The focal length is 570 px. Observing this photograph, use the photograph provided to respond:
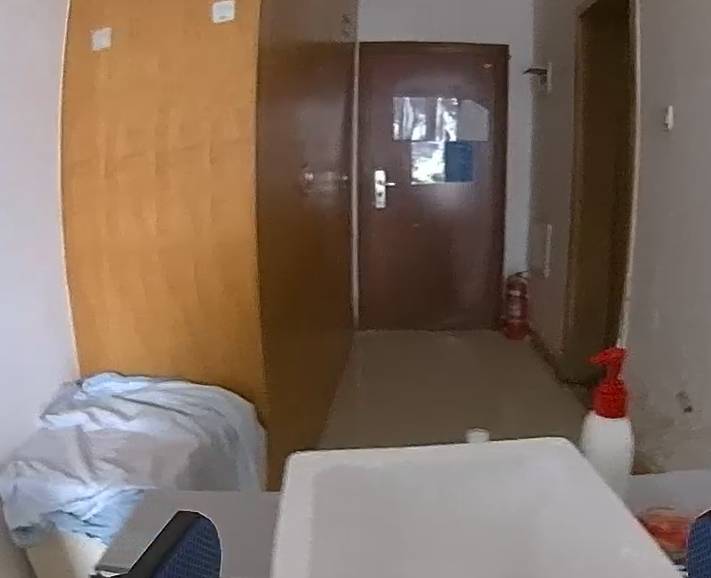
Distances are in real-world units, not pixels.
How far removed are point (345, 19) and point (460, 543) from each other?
3.22 meters

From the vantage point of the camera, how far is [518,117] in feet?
12.07

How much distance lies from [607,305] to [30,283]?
8.496 ft

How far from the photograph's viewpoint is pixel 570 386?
2827 mm

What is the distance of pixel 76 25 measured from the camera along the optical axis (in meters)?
1.35

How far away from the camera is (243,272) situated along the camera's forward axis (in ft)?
4.74

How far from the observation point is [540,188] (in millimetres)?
3432

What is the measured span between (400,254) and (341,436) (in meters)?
1.80

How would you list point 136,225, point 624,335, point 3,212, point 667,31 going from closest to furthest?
point 3,212 → point 136,225 → point 667,31 → point 624,335

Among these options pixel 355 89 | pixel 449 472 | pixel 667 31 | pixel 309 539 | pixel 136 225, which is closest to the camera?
pixel 309 539

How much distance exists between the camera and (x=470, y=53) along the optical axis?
11.921ft

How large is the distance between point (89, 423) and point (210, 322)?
16.60 inches

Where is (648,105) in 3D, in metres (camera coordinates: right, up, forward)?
(1.043, 0.710, 1.812)

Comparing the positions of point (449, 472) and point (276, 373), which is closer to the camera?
point (449, 472)

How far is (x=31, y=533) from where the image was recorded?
1.02 meters

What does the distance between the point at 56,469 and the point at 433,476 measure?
3.579 feet

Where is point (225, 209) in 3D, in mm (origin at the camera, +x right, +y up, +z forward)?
(-335, 204, 1417)

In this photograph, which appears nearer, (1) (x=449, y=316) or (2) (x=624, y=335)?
(2) (x=624, y=335)

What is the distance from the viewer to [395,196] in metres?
3.86

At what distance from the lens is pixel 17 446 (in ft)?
3.95

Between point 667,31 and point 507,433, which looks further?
point 507,433

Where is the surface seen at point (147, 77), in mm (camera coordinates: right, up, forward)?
(-567, 564, 1366)

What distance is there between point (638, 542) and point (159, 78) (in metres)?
1.48
